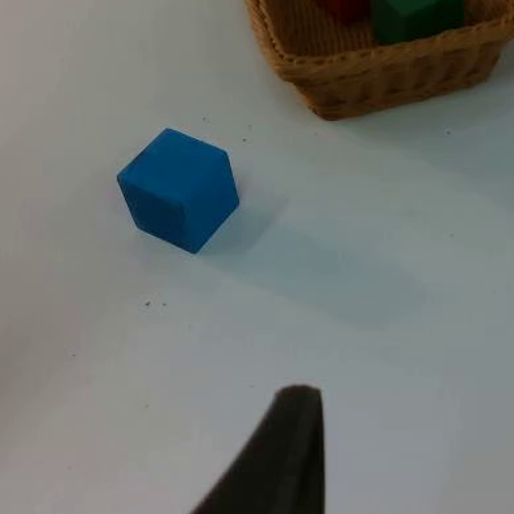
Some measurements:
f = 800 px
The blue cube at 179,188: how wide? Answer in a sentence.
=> For the blue cube at 179,188, the width is 65 mm.
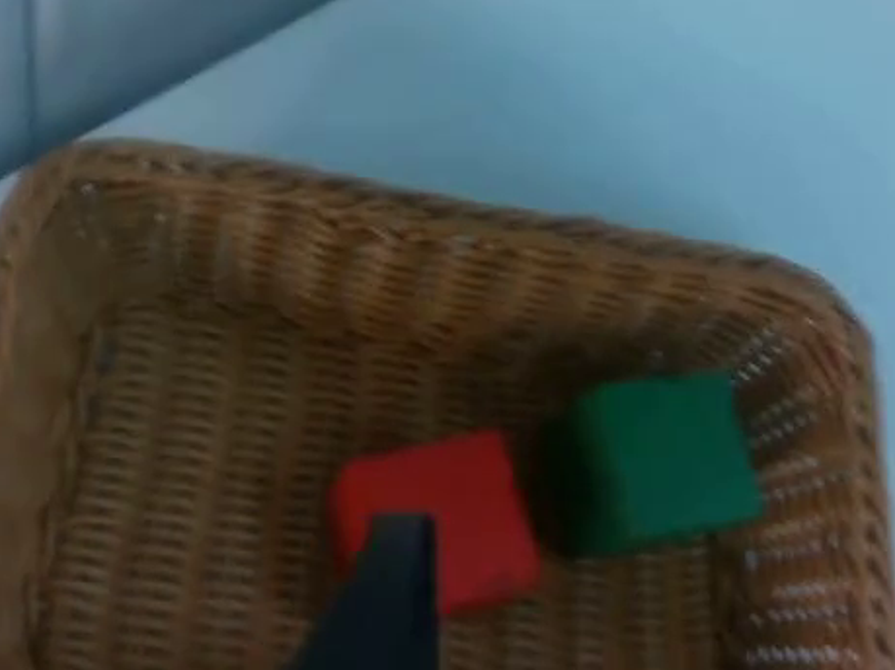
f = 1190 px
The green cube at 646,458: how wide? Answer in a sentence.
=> For the green cube at 646,458, the width is 69 mm.
